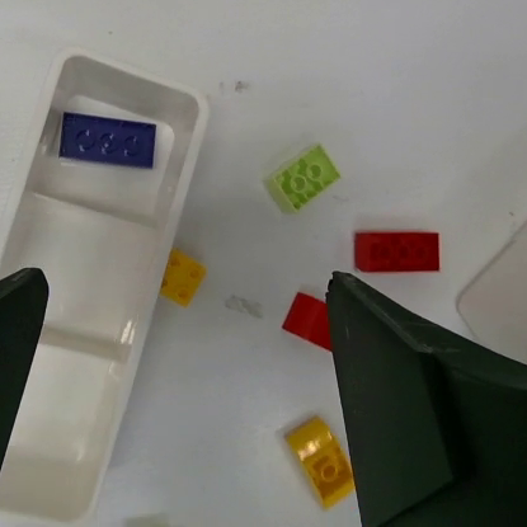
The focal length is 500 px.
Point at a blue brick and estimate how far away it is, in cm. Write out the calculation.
Position in the image: (92, 139)
Edge pixels: (62, 134), (154, 147)
Size in the image = sqrt((154 - 62)^2 + (147 - 134)^2) = 93 px
True size: about 6.3 cm
Depth = focal length * true size / size in the image = 500 * 6.3 / 93 = 33.9 cm
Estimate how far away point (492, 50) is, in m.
0.43
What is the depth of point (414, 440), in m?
0.08
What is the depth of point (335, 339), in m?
0.14
